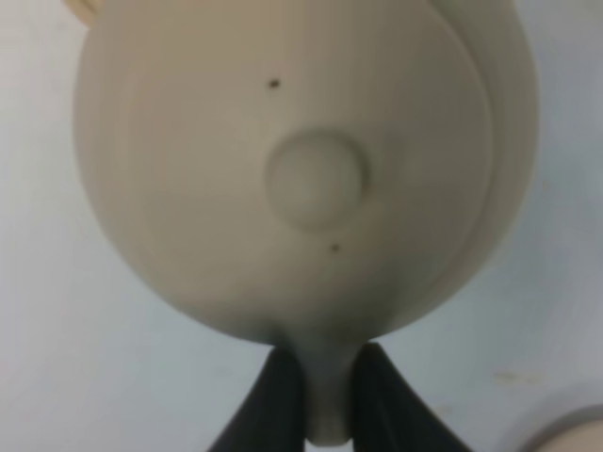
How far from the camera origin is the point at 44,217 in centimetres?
20.5

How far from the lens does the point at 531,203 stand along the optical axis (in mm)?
261

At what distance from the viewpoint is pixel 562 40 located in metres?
0.240

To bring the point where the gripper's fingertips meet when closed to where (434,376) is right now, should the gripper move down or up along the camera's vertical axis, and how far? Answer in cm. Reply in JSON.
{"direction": "down", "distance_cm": 4.2}

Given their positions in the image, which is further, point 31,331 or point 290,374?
point 31,331

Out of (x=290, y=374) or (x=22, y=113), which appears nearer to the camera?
(x=290, y=374)

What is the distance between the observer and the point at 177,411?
24.6cm

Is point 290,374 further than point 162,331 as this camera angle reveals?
No

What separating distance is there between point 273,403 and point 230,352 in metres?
0.156

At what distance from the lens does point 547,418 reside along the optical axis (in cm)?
30.7

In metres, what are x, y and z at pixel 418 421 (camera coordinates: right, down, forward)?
(0.017, 0.029, 0.085)

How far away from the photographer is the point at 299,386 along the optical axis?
0.100 metres

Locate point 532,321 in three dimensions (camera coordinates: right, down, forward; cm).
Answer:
(11.3, 4.7, 28.4)

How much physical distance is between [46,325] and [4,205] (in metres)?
0.049

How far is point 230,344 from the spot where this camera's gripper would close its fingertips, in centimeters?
13.0

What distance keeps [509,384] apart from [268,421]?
0.239m

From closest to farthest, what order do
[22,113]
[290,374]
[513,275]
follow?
[290,374]
[22,113]
[513,275]

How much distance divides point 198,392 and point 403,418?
6.91 inches

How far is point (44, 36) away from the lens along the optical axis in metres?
0.186

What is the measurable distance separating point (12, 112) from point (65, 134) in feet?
0.056

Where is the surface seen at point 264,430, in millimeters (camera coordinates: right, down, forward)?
(-6, 30, 85)

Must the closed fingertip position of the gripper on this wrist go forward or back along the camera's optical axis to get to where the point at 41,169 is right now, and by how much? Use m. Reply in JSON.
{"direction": "forward", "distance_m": 0.079}

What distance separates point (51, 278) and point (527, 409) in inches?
9.44

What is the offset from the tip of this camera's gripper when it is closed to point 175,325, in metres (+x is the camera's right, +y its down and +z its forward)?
(-0.054, 0.010, 0.113)

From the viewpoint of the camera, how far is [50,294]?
0.215 metres

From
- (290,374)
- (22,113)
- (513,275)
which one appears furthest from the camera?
(513,275)

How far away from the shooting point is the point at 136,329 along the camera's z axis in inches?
9.01
